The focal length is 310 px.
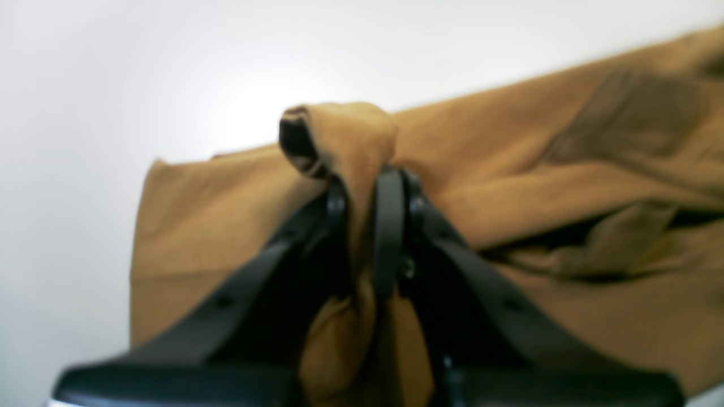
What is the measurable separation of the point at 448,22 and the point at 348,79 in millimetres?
58

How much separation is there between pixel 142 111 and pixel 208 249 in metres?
0.10

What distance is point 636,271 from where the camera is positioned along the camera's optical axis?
0.426 feet

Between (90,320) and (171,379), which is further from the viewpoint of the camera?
(90,320)

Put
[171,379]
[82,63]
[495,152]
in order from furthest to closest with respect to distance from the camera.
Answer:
1. [82,63]
2. [495,152]
3. [171,379]

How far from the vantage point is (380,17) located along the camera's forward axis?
6.28 inches

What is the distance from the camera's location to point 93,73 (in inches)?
7.49

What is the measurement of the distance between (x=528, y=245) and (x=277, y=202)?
116 millimetres

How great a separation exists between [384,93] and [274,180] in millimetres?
70

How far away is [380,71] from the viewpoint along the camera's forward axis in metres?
0.16

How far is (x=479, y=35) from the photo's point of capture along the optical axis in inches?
5.88

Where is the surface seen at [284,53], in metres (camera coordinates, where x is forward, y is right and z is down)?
(0.167, -0.046, -0.083)

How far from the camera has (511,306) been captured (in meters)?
0.06

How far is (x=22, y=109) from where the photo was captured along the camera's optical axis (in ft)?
0.65

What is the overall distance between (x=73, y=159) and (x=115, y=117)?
38 millimetres

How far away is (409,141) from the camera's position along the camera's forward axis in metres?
0.14

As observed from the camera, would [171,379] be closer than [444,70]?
Yes

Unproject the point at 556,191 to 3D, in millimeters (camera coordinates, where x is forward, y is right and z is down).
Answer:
(131, 81, -6)

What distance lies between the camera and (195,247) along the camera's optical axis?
0.15 meters

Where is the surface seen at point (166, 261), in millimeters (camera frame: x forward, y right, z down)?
(152, -100, 27)

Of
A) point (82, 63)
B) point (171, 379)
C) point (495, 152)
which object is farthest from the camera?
point (82, 63)

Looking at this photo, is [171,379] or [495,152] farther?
[495,152]
